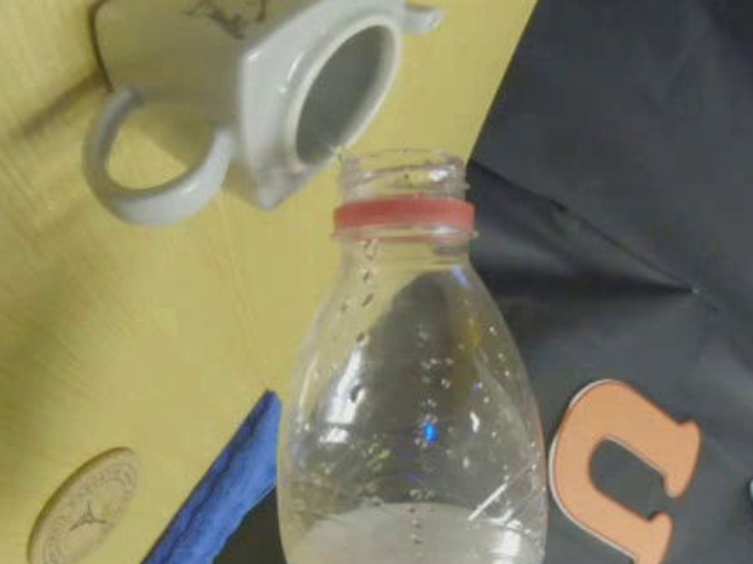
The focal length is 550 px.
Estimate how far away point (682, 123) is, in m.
0.867
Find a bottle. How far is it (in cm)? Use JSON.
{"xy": [414, 476], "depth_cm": 9.9}
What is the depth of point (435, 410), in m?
0.100
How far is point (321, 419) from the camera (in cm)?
10.4
